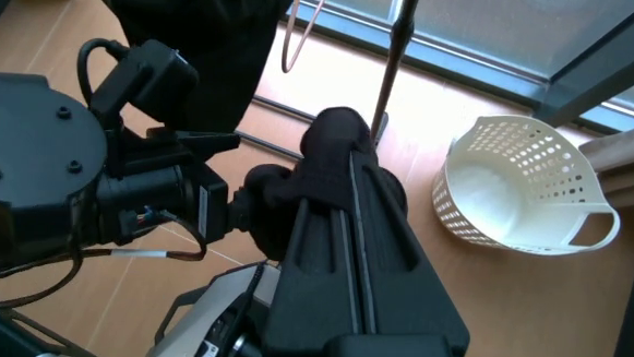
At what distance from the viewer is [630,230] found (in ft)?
4.068

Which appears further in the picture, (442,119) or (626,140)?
(442,119)

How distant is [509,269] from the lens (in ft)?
4.015

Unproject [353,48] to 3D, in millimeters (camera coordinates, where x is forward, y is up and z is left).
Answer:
(1427, 526, -146)

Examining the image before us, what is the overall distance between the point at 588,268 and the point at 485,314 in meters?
0.407

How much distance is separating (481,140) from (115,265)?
1.383 meters

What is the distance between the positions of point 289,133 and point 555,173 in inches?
35.27

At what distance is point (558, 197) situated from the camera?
106.6 cm

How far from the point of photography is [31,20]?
5.210 ft

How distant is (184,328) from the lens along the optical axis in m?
0.996

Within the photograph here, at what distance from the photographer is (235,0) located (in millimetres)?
485

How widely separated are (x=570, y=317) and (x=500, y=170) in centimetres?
54.3

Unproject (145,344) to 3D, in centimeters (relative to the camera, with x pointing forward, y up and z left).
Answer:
(123.4, -58.9, 60.8)

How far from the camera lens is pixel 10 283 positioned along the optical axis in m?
1.306

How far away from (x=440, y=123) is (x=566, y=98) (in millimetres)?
400

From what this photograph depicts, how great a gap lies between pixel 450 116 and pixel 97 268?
1450 millimetres

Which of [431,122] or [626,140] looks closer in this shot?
[626,140]

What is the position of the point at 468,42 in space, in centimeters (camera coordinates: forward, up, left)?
(128.5, 50.0, -55.6)

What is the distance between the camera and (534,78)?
1290 mm

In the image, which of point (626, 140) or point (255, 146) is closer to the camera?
point (626, 140)

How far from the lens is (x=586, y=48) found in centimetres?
107.5
